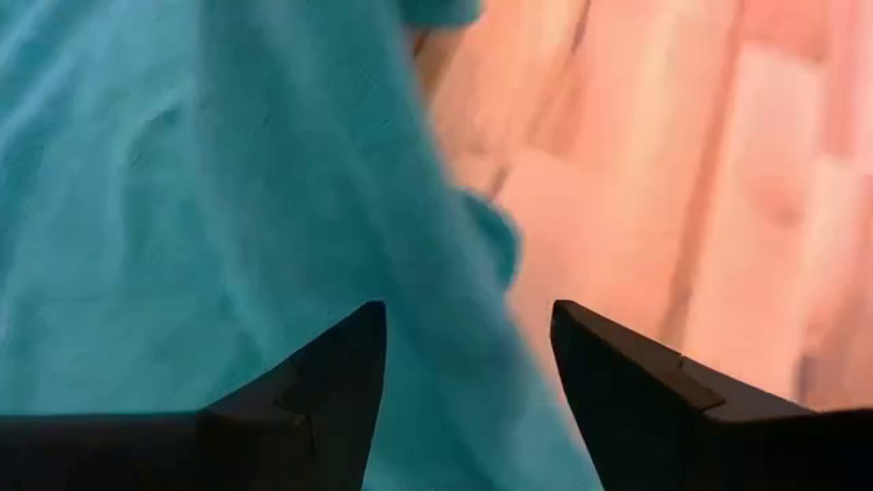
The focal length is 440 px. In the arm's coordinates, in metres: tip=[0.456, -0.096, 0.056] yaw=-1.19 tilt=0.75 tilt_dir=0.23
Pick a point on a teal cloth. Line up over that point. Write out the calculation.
Teal cloth: at (232, 203)
Spot straight below the gripper: (446, 351)
Offset right in the picture: about -0.082 m
Offset up in the picture: about 0.056 m
Picture right, in the arm's axes = (cos(yaw), sin(yaw)) = (cos(-1.19), sin(-1.19)) = (0.372, -0.928)
Picture up, in the arm's axes = (-sin(yaw), cos(yaw)) = (0.928, 0.372)
Move = offset right * picture right + offset up * picture up = -0.082 * (0.372, -0.928) + 0.056 * (0.928, 0.372) = (0.021, 0.097) m
Target = tip + move = (0.456, -0.096) + (0.021, 0.097) = (0.477, 0.001) m
Length of the move = sqrt(0.021^2 + 0.097^2) = 0.099 m
Lined up before the move (within 0.02 m)? 0.099 >= 0.02, so no
